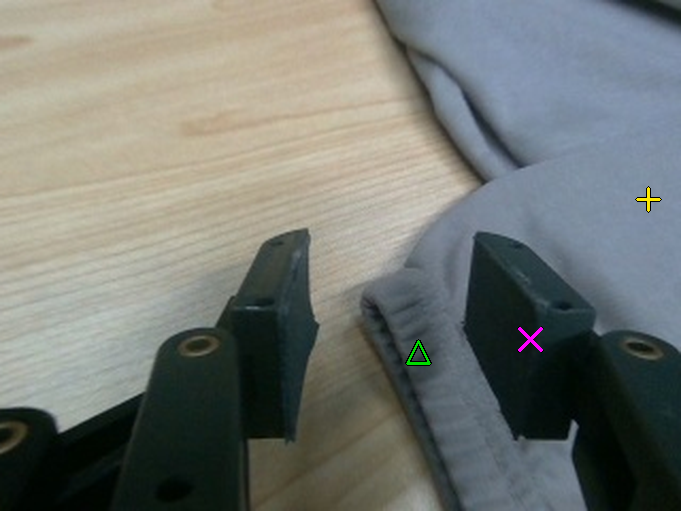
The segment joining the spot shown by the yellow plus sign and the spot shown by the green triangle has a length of 11.4 centimetres.
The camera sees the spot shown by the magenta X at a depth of 7.1 centimetres.
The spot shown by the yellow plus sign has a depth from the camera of 15.9 centimetres.
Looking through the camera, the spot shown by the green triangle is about 10.4 centimetres away.
